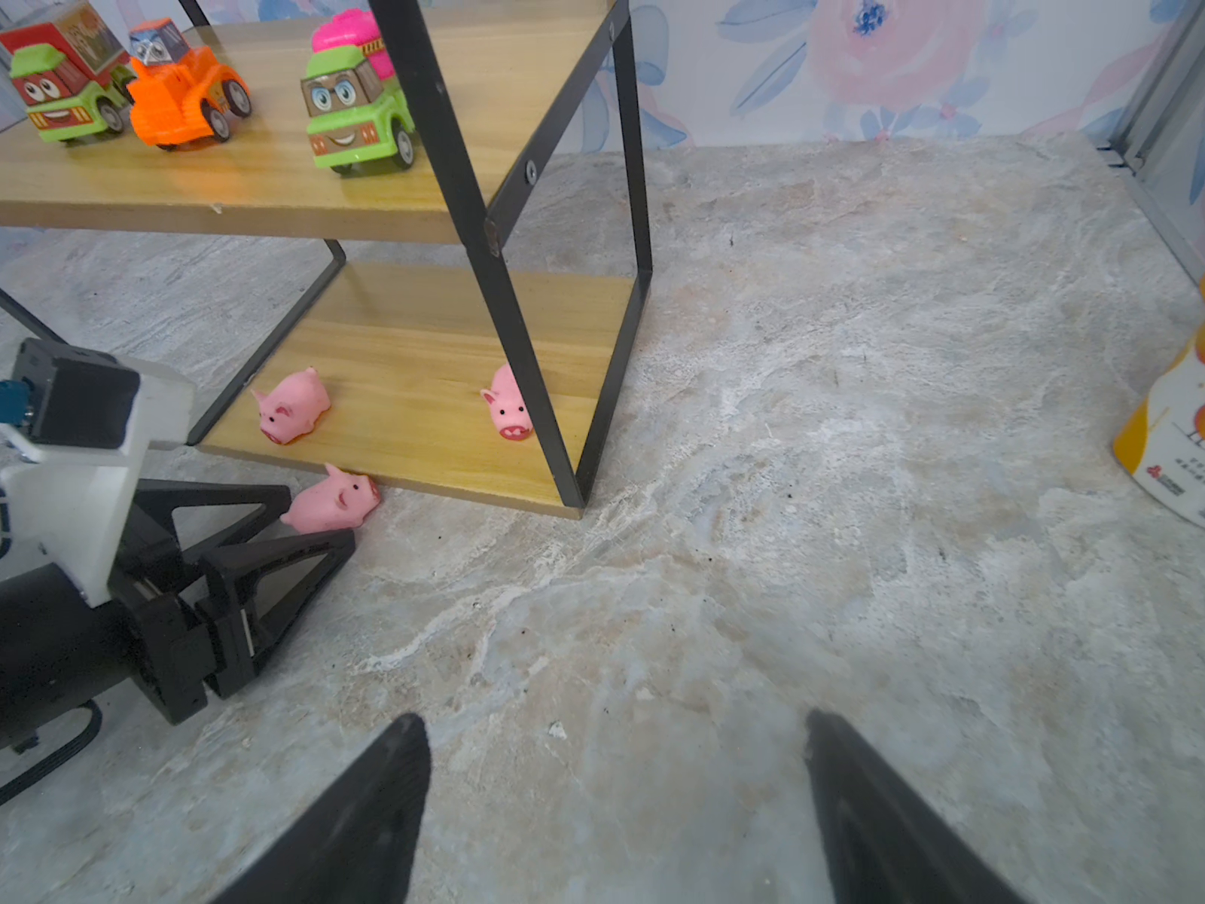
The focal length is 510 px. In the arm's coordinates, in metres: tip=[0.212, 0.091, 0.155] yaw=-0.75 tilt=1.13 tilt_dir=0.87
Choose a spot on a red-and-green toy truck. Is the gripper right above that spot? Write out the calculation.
Red-and-green toy truck: at (71, 73)
Where the gripper would land: (654, 812)
Error right in the image ≈ -0.224 m
Error up in the image ≈ 0.238 m
Image right, in the arm's axes = (cos(yaw), sin(yaw)) = (cos(-0.75), sin(-0.75)) = (0.732, -0.682)
Image up, in the arm's axes = (-sin(yaw), cos(yaw)) = (0.682, 0.732)
Move = error right × image right + error up × image up = -0.224 × (0.732, -0.682) + 0.238 × (0.682, 0.732) = (-0.002, 0.327) m
Goal = tip + move = (0.212, 0.091) + (-0.002, 0.327) = (0.210, 0.418) m
Length of the move = √((-0.002)² + 0.327²) = 0.327 m
Lined up (within 0.02 m)? 0.327 ≥ 0.02, so no
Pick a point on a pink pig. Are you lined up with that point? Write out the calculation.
Pink pig: at (297, 400)
Where the gripper would land: (654, 812)
Error right in the image ≈ -0.219 m
Error up in the image ≈ 0.213 m
Image right, in the arm's axes = (cos(yaw), sin(yaw)) = (cos(-0.75), sin(-0.75)) = (0.732, -0.682)
Image up, in the arm's axes = (-sin(yaw), cos(yaw)) = (0.682, 0.732)
Move = error right × image right + error up × image up = -0.219 × (0.732, -0.682) + 0.213 × (0.682, 0.732) = (-0.015, 0.305) m
Goal = tip + move = (0.212, 0.091) + (-0.015, 0.305) = (0.197, 0.396) m
Length of the move = √((-0.015)² + 0.305²) = 0.305 m
Lined up (within 0.02 m)? 0.305 ≥ 0.02, so no
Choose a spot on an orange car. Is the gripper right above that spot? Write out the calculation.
Orange car: at (187, 89)
Where the gripper would land: (654, 812)
Error right in the image ≈ -0.164 m
Error up in the image ≈ 0.217 m
Image right, in the arm's axes = (cos(yaw), sin(yaw)) = (cos(-0.75), sin(-0.75)) = (0.732, -0.682)
Image up, in the arm's axes = (-sin(yaw), cos(yaw)) = (0.682, 0.732)
Move = error right × image right + error up × image up = -0.164 × (0.732, -0.682) + 0.217 × (0.682, 0.732) = (0.028, 0.271) m
Goal = tip + move = (0.212, 0.091) + (0.028, 0.271) = (0.240, 0.362) m
Length of the move = √(0.028² + 0.271²) = 0.272 m
Lined up (within 0.02 m)? 0.272 ≥ 0.02, so no
